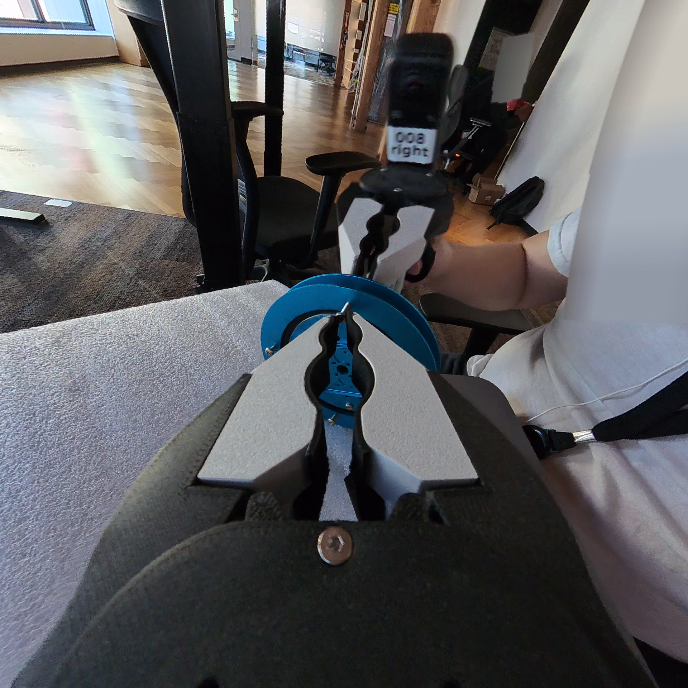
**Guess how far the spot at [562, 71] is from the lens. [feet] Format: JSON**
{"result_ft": 8.7}

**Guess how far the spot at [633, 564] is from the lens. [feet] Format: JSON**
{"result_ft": 0.7}

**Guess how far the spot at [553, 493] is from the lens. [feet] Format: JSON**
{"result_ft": 0.8}

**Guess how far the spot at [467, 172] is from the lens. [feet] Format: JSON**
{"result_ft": 11.1}

